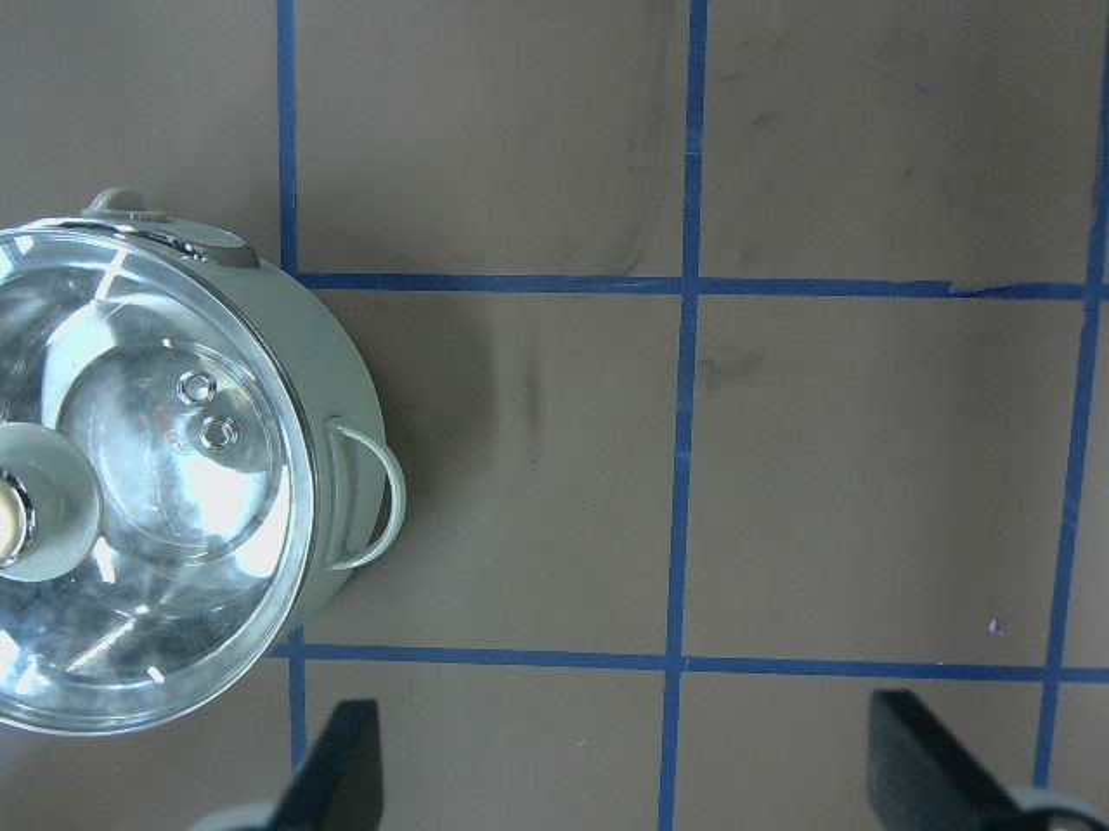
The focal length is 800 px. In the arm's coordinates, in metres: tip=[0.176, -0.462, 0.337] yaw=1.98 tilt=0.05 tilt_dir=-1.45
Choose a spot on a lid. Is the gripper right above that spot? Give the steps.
Lid: at (156, 502)
Spot straight below the gripper: (608, 466)
Gap right in the image ≈ -0.253 m
Gap up in the image ≈ -0.009 m
Image right, in the arm's axes = (cos(yaw), sin(yaw)) = (cos(1.98), sin(1.98)) = (-0.398, 0.917)
Image up, in the arm's axes = (-sin(yaw), cos(yaw)) = (-0.917, -0.398)
Move = gap right × image right + gap up × image up = -0.253 × (-0.398, 0.917) + (-0.009) × (-0.917, -0.398) = (0.109, -0.228) m
New position = tip + move = (0.176, -0.462) + (0.109, -0.228) = (0.285, -0.690) m
Length of the move = √(0.109² + (-0.228)²) = 0.253 m
Lined up (within 0.02 m)? 0.253 ≥ 0.02, so no
